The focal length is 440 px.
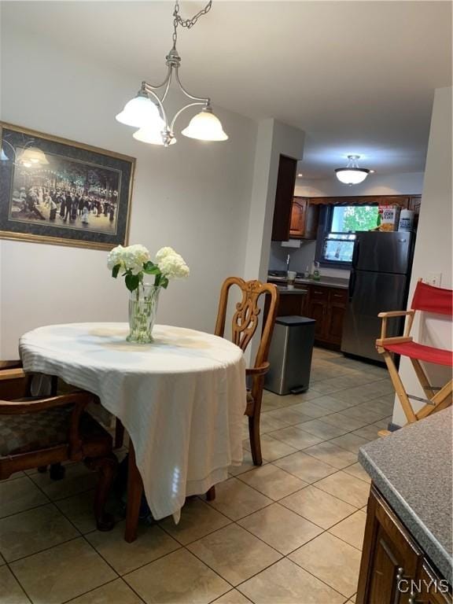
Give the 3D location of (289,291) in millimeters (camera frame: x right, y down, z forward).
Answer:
(616, -105, 4301)

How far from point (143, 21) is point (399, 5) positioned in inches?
50.9

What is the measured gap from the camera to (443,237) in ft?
9.70

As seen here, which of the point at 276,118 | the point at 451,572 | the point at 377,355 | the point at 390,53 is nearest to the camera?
the point at 451,572

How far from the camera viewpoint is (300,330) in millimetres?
3896

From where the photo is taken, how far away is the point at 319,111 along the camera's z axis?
3494 millimetres

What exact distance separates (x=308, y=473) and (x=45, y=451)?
150 centimetres

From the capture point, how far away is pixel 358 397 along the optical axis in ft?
13.3

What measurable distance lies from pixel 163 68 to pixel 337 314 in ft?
13.2

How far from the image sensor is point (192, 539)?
184cm

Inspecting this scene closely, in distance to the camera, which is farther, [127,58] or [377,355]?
[377,355]

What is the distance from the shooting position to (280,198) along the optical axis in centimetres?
416

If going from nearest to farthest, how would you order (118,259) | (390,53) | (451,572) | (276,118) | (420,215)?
(451,572) → (118,259) → (390,53) → (420,215) → (276,118)

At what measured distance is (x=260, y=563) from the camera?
5.68 ft

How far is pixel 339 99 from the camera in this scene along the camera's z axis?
3189 mm

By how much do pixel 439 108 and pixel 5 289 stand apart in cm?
307

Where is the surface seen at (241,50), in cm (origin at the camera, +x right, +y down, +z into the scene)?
(9, -147, 256)

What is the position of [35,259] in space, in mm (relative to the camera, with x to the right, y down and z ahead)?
(-1241, -274, 2842)

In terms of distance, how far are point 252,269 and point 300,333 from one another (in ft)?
2.41

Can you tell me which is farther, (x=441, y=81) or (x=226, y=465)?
(x=441, y=81)

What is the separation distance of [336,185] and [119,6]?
16.0 feet

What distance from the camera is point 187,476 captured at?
5.83ft

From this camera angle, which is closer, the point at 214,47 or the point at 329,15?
the point at 329,15
